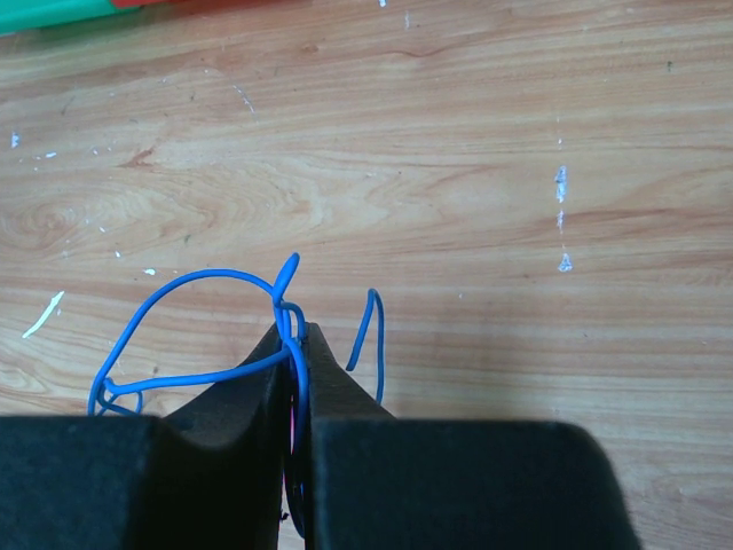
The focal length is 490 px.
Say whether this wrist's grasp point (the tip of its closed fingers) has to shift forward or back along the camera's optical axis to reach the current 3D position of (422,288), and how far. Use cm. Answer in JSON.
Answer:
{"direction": "forward", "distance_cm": 5.1}

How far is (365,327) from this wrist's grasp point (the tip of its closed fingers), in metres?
0.056

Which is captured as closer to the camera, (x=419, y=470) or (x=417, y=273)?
(x=419, y=470)

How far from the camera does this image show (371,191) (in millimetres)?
218

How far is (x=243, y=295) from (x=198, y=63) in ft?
0.484

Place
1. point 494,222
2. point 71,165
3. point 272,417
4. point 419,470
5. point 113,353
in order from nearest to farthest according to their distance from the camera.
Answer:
point 419,470, point 272,417, point 494,222, point 113,353, point 71,165

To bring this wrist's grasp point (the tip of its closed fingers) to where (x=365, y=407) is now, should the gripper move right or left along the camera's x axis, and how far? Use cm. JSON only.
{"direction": "right", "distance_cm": 2.1}

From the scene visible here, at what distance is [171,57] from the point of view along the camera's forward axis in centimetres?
28.3

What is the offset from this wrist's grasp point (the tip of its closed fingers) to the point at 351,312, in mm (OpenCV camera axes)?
(14, -3, 56)

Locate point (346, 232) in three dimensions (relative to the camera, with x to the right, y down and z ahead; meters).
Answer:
(-0.009, -0.019, 0.216)

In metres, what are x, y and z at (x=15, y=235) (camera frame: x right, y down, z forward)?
(-0.213, -0.024, 0.277)

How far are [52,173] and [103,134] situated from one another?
42 millimetres

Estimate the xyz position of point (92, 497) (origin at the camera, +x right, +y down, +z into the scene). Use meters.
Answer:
(-0.017, 0.014, 0.029)

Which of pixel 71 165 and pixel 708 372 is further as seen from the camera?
pixel 71 165

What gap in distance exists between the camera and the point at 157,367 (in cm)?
22.2

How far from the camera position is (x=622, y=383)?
171 millimetres

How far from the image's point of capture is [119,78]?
0.954 ft

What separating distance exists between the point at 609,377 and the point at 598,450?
15.4 cm

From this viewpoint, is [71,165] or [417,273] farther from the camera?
[71,165]

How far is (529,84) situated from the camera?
21.3cm

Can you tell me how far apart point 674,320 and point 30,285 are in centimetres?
30.5

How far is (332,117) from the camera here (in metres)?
0.236

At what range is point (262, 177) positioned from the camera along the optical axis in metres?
0.237

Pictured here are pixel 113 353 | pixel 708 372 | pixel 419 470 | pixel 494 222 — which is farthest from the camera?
pixel 113 353

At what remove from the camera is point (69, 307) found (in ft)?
0.813

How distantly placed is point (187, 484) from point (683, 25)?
9.52 inches

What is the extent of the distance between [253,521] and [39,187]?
303mm
